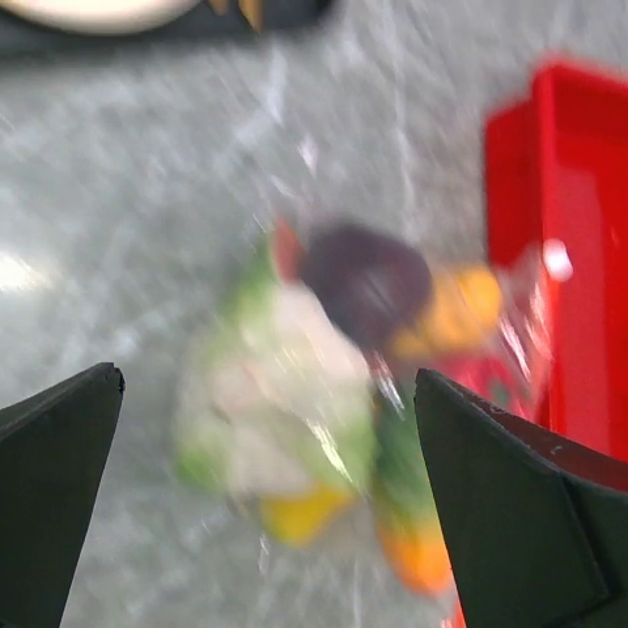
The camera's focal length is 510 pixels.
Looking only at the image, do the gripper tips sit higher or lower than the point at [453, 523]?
higher
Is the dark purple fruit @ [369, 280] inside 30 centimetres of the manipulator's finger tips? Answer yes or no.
yes
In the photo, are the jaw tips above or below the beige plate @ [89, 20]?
below
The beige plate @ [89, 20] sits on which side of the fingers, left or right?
left
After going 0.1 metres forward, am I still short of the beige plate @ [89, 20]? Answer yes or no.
yes
